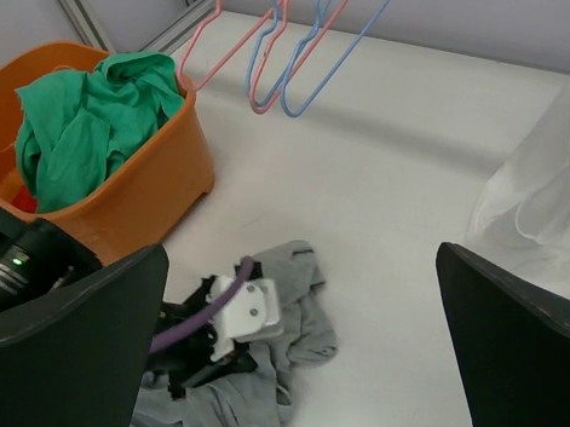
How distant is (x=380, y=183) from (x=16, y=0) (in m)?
0.711

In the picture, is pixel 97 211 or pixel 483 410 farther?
pixel 97 211

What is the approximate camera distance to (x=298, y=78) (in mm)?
870

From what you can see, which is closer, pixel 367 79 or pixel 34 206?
pixel 34 206

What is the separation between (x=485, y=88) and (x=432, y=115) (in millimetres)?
106

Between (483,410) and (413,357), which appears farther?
(413,357)

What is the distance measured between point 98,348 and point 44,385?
0.068 feet

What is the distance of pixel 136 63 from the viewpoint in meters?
0.653

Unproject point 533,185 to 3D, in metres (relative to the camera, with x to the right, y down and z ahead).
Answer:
(0.323, -0.036, 0.599)

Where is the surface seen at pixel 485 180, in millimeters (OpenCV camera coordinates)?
(279, -45, 641)

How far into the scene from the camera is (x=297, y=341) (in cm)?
53.2

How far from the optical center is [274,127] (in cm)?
79.7

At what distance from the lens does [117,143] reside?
634 mm

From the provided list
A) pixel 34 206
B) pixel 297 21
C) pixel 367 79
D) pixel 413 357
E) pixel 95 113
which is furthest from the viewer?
pixel 297 21

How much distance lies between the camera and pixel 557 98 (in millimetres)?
526

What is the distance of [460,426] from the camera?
466mm

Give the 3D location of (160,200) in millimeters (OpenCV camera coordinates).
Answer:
(-164, -18, 630)

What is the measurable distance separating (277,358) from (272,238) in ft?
0.611

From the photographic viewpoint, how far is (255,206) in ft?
2.288

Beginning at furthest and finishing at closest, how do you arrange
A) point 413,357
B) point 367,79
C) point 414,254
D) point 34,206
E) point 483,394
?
point 367,79 → point 34,206 → point 414,254 → point 413,357 → point 483,394

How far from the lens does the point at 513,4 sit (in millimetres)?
727

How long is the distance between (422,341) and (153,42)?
2.615 ft

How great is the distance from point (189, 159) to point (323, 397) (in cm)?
34.8
